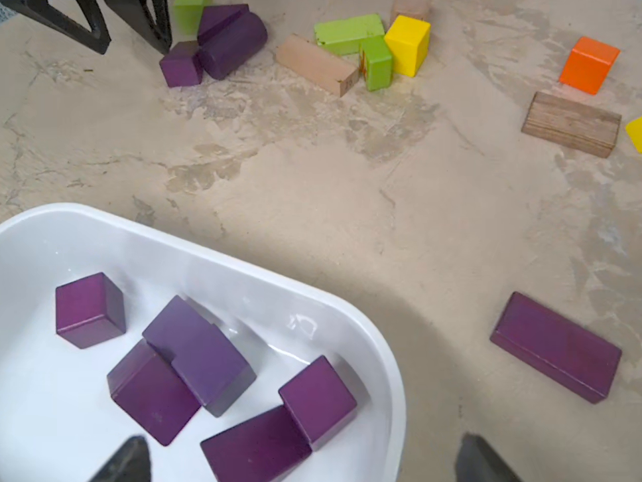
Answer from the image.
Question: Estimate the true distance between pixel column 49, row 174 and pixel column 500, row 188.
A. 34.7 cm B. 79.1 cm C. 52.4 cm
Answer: A

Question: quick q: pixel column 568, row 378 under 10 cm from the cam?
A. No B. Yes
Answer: A

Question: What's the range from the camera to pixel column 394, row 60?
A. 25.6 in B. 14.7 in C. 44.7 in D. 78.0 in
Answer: B

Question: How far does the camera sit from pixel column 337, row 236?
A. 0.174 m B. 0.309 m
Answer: B

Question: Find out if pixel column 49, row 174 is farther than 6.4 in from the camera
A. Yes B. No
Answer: A

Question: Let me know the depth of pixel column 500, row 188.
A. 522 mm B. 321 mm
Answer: B

